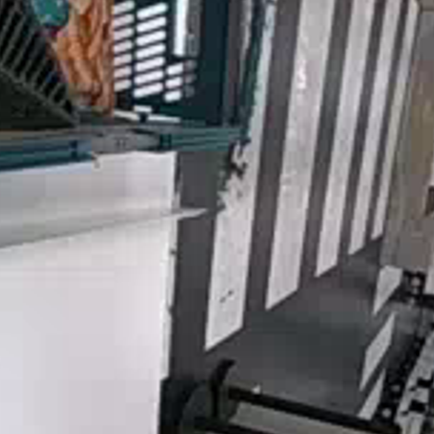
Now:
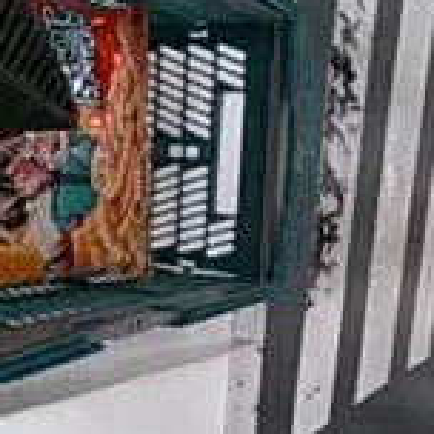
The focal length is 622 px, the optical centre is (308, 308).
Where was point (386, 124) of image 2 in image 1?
[298, 21]
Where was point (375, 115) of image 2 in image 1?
[288, 10]
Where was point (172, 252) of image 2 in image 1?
[128, 97]
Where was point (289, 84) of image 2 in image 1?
out of view
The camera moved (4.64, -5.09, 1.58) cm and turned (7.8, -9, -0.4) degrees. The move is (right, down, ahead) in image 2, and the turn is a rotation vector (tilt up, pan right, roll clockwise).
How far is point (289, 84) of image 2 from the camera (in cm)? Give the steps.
Match in image 1: out of view, so can't triangulate
Estimated depth ≈ 42.7 cm
